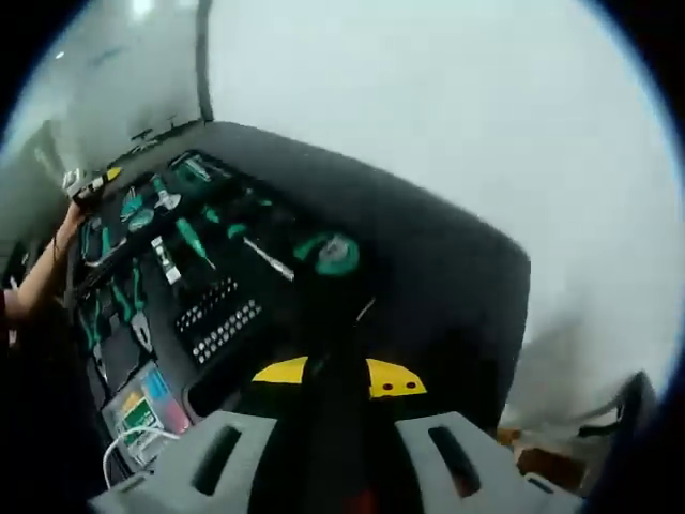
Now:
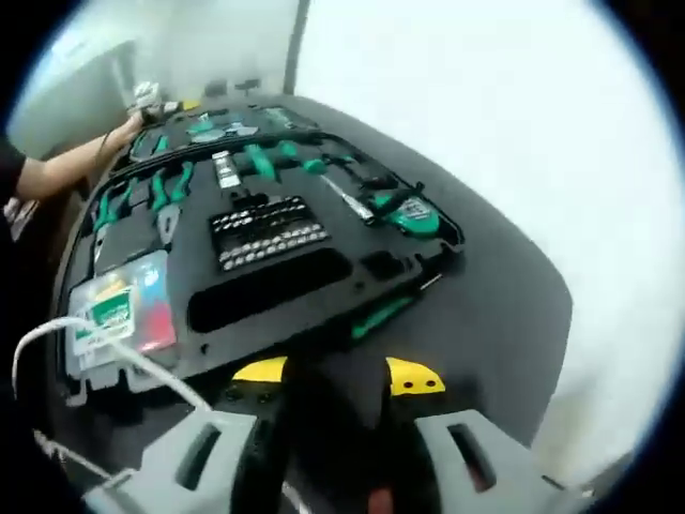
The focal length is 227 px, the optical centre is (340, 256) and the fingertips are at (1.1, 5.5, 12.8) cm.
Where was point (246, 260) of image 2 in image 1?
[212, 351]
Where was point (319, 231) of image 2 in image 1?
[255, 307]
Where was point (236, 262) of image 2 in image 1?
[205, 355]
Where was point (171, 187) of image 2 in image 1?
[131, 294]
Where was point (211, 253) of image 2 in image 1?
[184, 353]
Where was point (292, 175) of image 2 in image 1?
[221, 247]
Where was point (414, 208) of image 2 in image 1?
[333, 249]
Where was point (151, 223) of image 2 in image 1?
[130, 336]
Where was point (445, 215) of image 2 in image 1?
[365, 241]
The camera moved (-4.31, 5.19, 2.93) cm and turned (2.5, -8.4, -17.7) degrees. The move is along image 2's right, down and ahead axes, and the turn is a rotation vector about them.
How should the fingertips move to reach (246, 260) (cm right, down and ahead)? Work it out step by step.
Same point in image 1: (212, 351)
Lens distortion: too large to triangulate
Estimated depth: about 13.9 cm
Right of the camera: about -6.1 cm
Down from the camera: about 0.3 cm
Offset = (right, down, depth) - fingertips = (-6.1, 0.3, 13.9) - (1.1, 5.5, 12.8) = (-7.2, -5.2, 1.1) cm
Would closing now pinch that exact spot? no
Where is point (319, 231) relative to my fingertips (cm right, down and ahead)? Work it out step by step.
Same point in image 1: (255, 307)
Lens distortion: small
Without the rotation = (255, 307) rotated by (-2.5, 8.4, 17.7) degrees = (278, 292)
Disparity in y = 292 - 231 = 61 px
Pixels from centre = 292 - 256 = 36 px
Depth = (focal length * move down - pixels from centre * move ahead) / disparity = (227 * 5.19 - 36 * 2.93) / 61 = (1178.13 - 105.48) / 61 = 1072.65 / 61 = 17.6 cm
Right of the camera = (x - centre x) * depth / focal length = (319 - 340) * 17.6 / 227 = -1.6 cm
Down from the camera = (y - centre y) * depth / focal length = (231 - 256) * 17.6 / 227 = -1.9 cm
Offset = (right, down, depth) - fingertips = (-1.6, -1.9, 17.6) - (1.1, 5.5, 12.8) = (-2.7, -7.4, 4.8) cm
Would closing now pinch that exact spot? no
